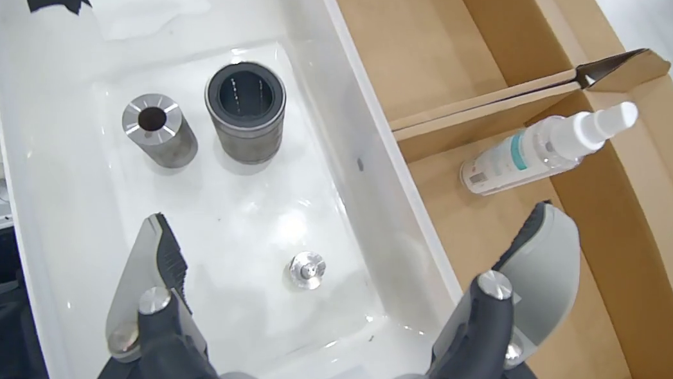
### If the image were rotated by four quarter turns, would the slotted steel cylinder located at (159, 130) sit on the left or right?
Left

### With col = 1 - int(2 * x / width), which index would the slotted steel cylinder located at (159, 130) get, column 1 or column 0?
Column 1

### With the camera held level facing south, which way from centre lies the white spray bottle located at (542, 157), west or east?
West

